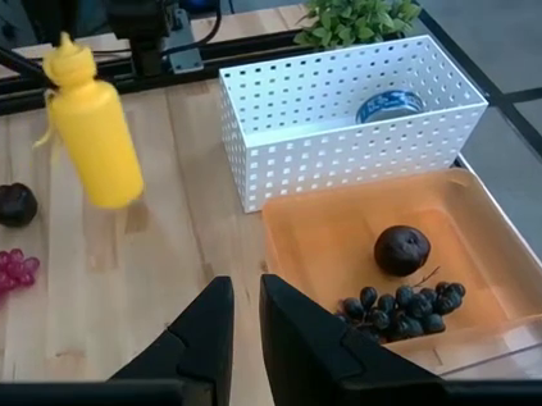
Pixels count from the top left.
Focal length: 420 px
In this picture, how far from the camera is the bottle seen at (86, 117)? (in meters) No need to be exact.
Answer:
0.42 m.
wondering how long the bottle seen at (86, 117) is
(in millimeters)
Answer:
190 mm.
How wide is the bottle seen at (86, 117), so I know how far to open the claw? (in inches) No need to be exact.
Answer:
3 in.
